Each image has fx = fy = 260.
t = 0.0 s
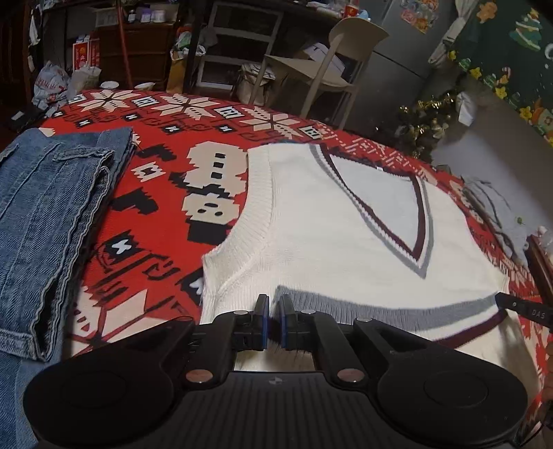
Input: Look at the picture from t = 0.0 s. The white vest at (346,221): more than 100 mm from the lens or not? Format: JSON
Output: {"answer": true}
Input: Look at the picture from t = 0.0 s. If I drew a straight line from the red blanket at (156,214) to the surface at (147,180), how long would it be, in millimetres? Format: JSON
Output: {"answer_mm": 44}
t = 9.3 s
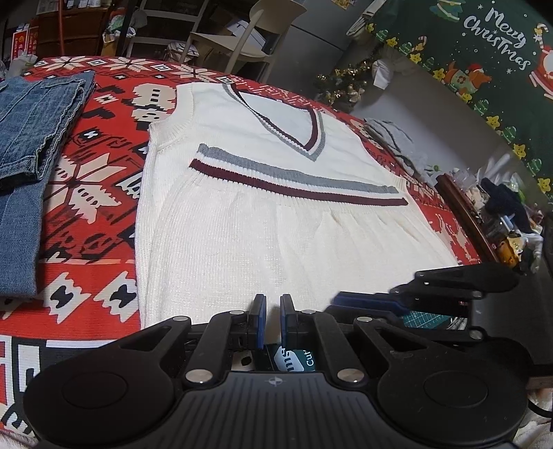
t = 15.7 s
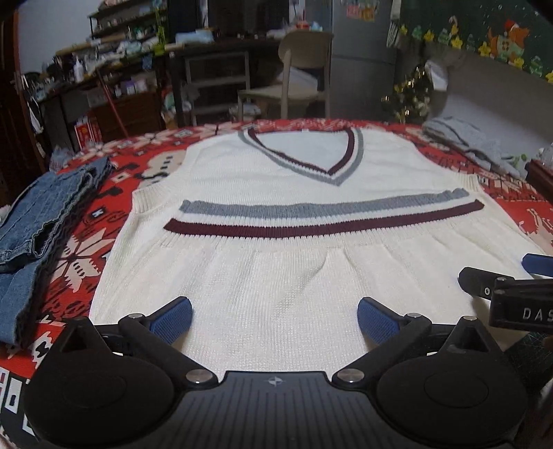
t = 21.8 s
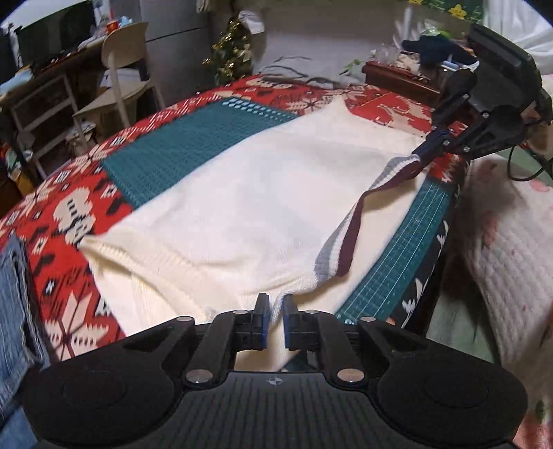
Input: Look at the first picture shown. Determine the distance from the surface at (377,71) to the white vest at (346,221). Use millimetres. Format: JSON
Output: {"answer_mm": 1495}
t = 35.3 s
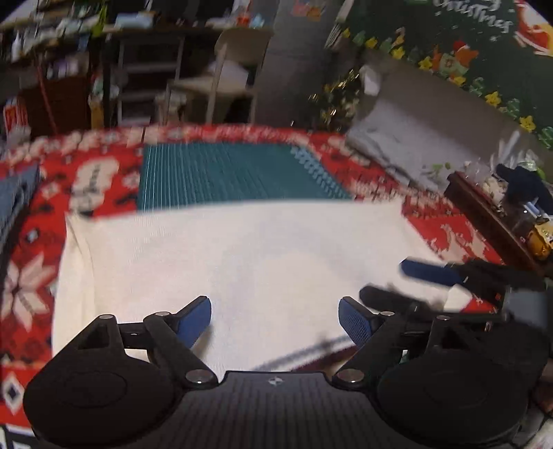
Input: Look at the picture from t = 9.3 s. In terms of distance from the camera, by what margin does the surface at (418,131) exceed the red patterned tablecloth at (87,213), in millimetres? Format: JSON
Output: {"answer_mm": 1059}
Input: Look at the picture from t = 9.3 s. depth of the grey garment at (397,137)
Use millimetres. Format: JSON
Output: {"answer_mm": 572}
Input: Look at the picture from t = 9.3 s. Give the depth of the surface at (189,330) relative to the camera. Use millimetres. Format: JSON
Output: {"answer_mm": 93}
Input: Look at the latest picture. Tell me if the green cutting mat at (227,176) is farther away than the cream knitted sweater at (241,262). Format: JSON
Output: {"answer": true}
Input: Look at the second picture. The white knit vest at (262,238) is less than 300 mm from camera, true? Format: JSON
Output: {"answer": true}
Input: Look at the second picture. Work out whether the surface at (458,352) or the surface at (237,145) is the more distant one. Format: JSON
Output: {"answer": "surface at (237,145)"}
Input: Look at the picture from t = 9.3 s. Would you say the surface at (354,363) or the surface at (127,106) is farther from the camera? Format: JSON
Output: {"answer": "surface at (127,106)"}
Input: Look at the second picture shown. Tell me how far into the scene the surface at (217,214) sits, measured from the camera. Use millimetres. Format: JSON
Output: {"answer_mm": 200}
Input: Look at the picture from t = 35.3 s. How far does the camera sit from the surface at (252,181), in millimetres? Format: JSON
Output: {"answer_mm": 351}
